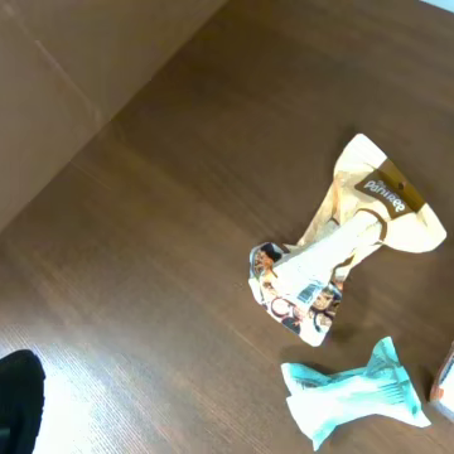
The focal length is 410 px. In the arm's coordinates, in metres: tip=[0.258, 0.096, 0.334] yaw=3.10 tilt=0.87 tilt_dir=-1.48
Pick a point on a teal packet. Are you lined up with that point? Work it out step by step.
Teal packet: pixel (352, 395)
Going straight down, the gripper lands at: (323, 397)
Error right in the image ≈ 0.026 m
Error up in the image ≈ 0.001 m
Image right, in the arm's axes = (cos(yaw), sin(yaw)) = (cos(3.10), sin(3.10)) = (-0.999, 0.042)
Image up, in the arm's axes = (-sin(yaw), cos(yaw)) = (-0.042, -0.999)
Move = error right × image right + error up × image up = 0.026 × (-0.999, 0.042) + 0.001 × (-0.042, -0.999) = (-0.026, 0.000) m
Target = tip + move = (0.258, 0.096) + (-0.026, 0.000) = (0.232, 0.096) m
Distance to move = √((-0.026)² + 0.000²) = 0.026 m
Lined up (within 0.02 m)? 0.026 ≥ 0.02, so no
